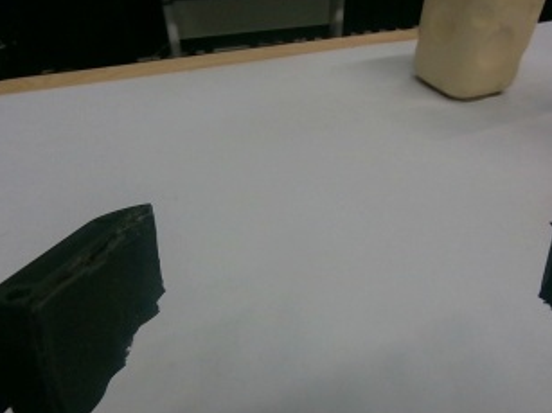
camera range to the cup @ (473,40) = 32.0 cm.
the surface at (184,218) camera depth = 24.3 cm.
lens-to-surface at (72,219) distance = 24.4 cm.
the surface at (516,291)/the surface at (54,202) farther from lens = The surface at (54,202).
measured depth of the surface at (83,182) = 27.3 cm.
